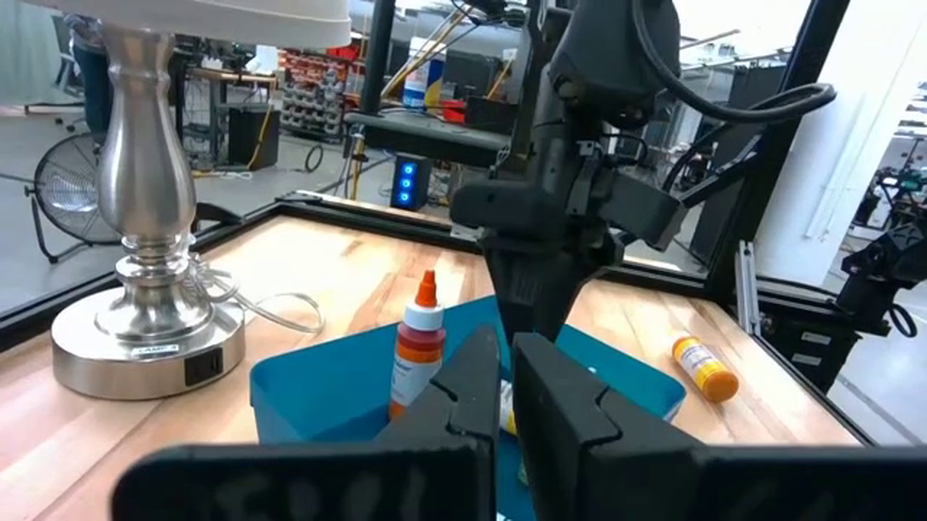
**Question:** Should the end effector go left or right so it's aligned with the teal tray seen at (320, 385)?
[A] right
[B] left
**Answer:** B

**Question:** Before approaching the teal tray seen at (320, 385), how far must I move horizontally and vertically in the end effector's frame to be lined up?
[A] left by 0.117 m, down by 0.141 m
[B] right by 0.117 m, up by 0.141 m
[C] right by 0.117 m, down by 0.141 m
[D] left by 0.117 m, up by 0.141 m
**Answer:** A

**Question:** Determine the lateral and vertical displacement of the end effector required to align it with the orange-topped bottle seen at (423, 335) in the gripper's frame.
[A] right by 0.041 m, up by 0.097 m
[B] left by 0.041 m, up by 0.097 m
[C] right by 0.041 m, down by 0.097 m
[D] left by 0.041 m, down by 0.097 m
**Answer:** D

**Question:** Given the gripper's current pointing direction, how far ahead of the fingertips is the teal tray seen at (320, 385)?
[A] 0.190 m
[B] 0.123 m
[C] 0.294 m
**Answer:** A

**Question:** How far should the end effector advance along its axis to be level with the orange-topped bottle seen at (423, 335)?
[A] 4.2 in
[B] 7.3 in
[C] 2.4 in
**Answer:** B

